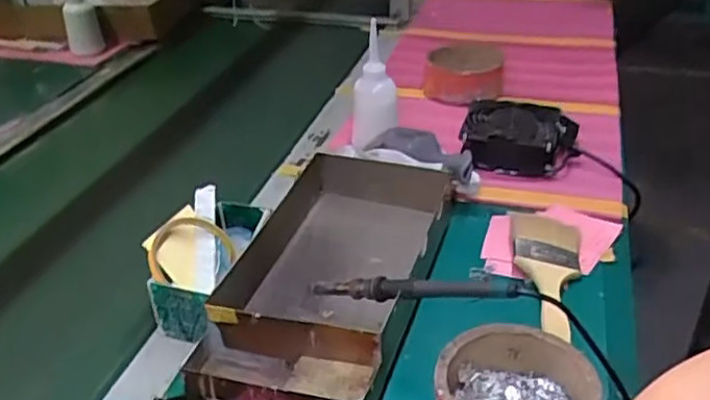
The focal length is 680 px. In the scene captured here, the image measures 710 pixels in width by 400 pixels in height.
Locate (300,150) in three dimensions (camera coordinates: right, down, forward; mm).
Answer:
(-75, -68, 937)

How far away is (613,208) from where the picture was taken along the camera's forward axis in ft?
2.69

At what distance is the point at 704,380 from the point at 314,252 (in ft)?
1.46

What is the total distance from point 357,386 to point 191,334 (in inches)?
7.08

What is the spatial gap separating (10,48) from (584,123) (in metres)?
1.04

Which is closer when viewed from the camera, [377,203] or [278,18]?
[377,203]

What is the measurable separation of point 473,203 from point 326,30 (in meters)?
0.72

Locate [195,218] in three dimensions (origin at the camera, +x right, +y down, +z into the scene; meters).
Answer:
(-0.156, 0.018, 0.662)

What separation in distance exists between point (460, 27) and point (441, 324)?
85.6 cm

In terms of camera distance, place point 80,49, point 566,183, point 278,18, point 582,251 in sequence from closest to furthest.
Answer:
point 582,251 → point 566,183 → point 80,49 → point 278,18

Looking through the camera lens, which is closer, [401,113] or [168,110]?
[401,113]

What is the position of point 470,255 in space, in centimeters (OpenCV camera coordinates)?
(13.6, 6.6, 79.9)

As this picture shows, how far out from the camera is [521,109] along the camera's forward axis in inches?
38.35

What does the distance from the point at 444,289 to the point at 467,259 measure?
0.778 feet

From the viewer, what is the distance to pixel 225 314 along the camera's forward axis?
57.5 cm

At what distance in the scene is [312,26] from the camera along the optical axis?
4.738 ft

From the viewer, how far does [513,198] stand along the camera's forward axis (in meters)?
0.83

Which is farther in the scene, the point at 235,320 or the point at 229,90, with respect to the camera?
the point at 229,90

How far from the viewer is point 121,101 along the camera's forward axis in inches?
53.16

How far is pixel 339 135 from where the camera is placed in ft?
3.06

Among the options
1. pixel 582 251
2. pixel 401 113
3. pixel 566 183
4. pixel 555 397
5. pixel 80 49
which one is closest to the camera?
pixel 555 397

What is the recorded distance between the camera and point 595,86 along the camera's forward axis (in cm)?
111.9

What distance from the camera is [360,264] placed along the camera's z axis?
2.372 feet
